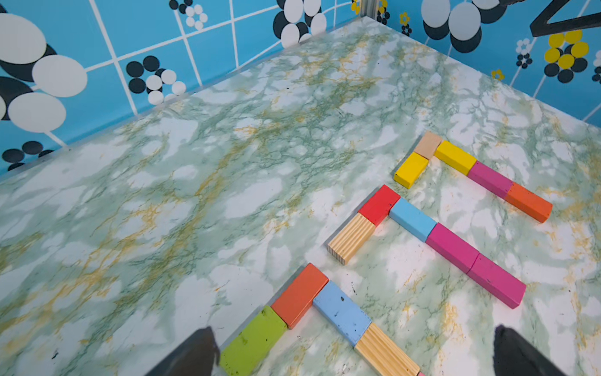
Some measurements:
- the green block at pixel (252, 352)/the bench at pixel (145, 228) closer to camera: The green block
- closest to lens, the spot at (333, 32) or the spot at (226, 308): The spot at (226, 308)
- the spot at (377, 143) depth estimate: 47 centimetres
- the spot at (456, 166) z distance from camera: 42 centimetres
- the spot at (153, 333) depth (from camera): 32 centimetres
